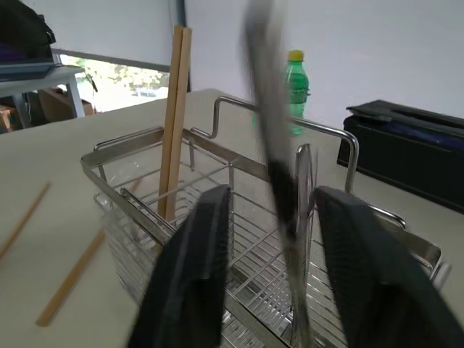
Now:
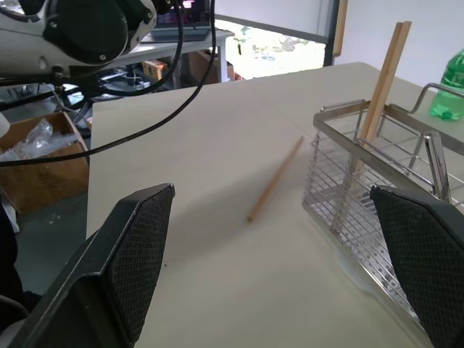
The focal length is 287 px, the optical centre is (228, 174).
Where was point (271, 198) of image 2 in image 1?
[90, 273]
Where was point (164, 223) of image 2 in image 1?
on the gripper
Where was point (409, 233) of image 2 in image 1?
on the gripper
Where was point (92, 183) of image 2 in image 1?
out of view
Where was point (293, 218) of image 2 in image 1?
[119, 297]
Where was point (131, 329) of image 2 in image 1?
on the gripper
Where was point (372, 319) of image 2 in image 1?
out of view
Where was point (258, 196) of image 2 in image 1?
[71, 275]
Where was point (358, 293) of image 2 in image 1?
out of view
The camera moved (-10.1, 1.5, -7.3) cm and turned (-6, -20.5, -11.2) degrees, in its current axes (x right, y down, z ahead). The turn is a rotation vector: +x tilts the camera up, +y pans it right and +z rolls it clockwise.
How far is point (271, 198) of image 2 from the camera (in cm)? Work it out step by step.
Same point in image 1: (90, 273)
Lens distortion: small
Without the rotation = (90, 273) rotated by (6, 20.5, 11.2) degrees = (192, 217)
Disparity in x = 192 - 271 = -79 px
Pixels from centre = 192 - 228 = -36 px
Depth = (focal length × move right - pixels from centre × move ahead) / disparity = (287 × (-10.1) - (-36) × (-7.3)) / (-79) = (-2898.7 - 262.8) / (-79) = -3161.5 / (-79) = 40.0 cm
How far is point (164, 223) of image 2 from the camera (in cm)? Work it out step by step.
Same point in image 1: it moves with the camera, so can't triangulate
Depth ≈ 9.2 cm
